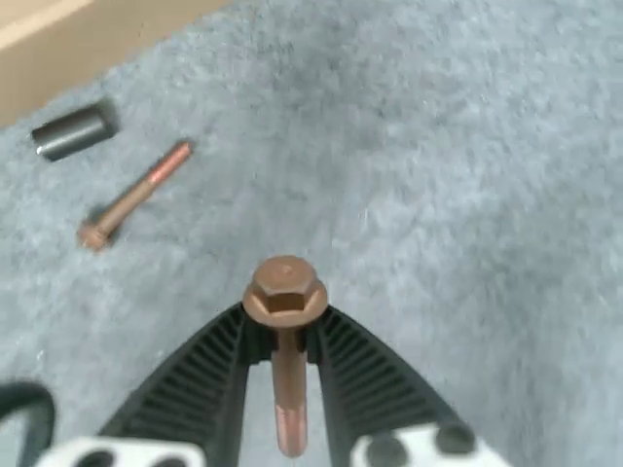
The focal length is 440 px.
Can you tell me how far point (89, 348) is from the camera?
240mm

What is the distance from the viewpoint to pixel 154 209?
0.24m

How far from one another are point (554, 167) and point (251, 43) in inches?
8.29

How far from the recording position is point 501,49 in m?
0.28

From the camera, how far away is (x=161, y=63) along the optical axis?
23.9cm

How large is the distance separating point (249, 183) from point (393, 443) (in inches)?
7.70

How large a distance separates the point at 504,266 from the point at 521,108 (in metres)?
0.10

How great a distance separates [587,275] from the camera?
0.31 m

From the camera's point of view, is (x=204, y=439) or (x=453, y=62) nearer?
(x=204, y=439)

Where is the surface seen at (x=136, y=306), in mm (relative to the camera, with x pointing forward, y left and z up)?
(244, 96, -41)

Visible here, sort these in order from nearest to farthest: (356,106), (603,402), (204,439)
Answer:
(204,439)
(356,106)
(603,402)

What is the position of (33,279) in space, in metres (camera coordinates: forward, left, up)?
(0.232, 0.145, -0.024)

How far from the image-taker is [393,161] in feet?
0.89

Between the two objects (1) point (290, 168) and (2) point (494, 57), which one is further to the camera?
(2) point (494, 57)

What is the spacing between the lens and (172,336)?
24.9 cm

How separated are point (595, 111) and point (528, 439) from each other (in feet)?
0.75

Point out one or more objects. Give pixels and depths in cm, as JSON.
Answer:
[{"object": "copper bolt", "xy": [284, 336], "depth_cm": 11.4}, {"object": "dark sleeve", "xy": [73, 131], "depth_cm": 21.8}]

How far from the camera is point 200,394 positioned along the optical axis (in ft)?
0.29
